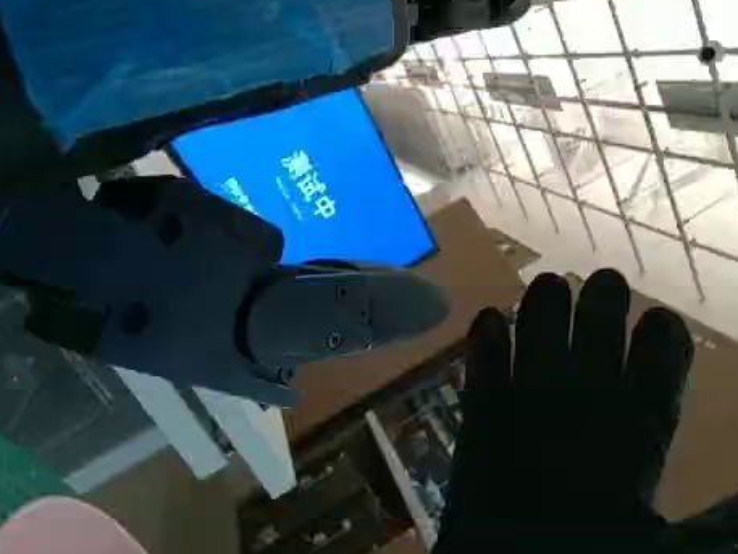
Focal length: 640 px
Let me know the depth of pixel (18,351). (in cm) Tell me briefly.
The camera depth at pixel (18,351) is 130 centimetres.
Which is the far one, pixel (348,401) or pixel (330,233)? Use a full sentence.
Between pixel (348,401) and pixel (330,233), the greater distance from the camera belongs to pixel (348,401).
Checking: how far is pixel (18,351) from pixel (317,225), in cm? Tell me briefly.
The Euclidean distance from pixel (18,351) to pixel (317,225) measures 64 centimetres.
Determine whether pixel (389,396) is located at a distance greater than 200 centimetres from the camera. Write 1 for yes and 0 for no.
1
I'd like the distance from the camera to pixel (272,157). (in cm) Tell me briefly.
The distance between the lens and pixel (272,157) is 116 centimetres.
How much distance separates the camera from pixel (317,225), in cm? Tell me briefly.
Pixel (317,225) appears at a camera distance of 124 centimetres.
Estimate, in the real 3D scene, the distance from pixel (348,401) to pixel (330,233). (in cm) Use a full sentence.
The vector from pixel (348,401) to pixel (330,233) has a length of 261 centimetres.
